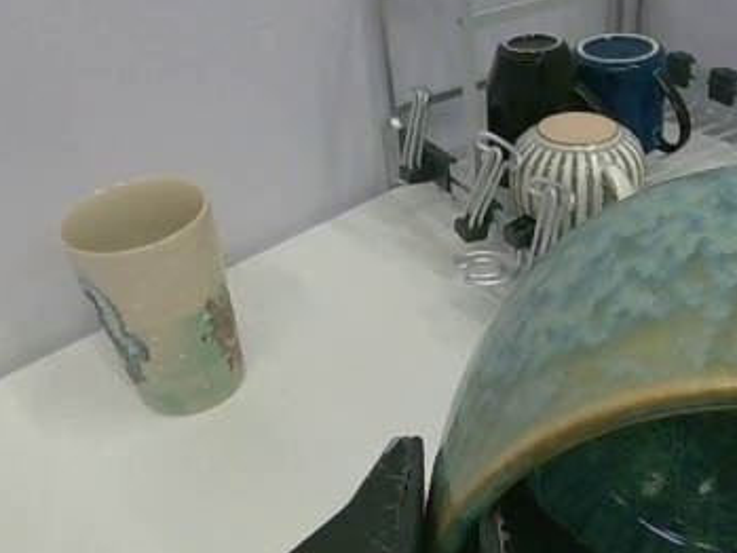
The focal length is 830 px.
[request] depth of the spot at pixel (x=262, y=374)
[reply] About 0.598 m.
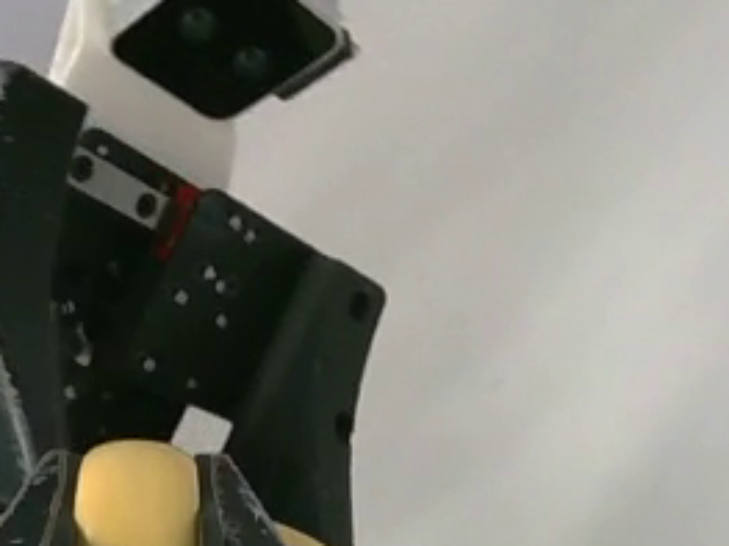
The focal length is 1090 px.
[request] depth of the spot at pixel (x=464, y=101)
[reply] About 0.631 m.
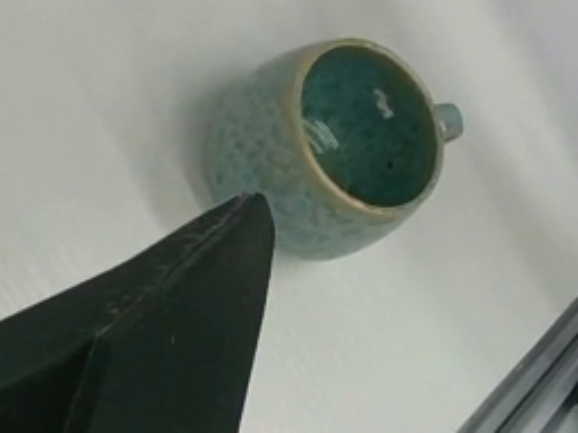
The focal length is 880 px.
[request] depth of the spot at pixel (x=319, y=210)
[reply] About 0.409 m.
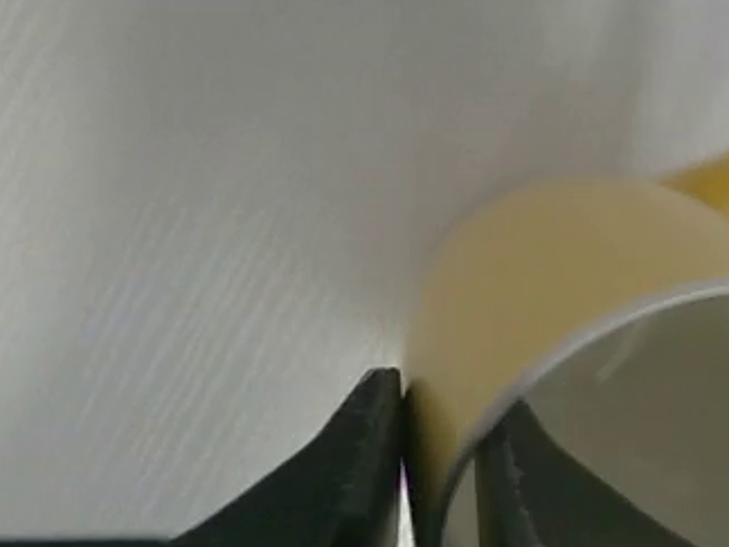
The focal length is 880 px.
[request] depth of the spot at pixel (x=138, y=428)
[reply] About 0.212 m.
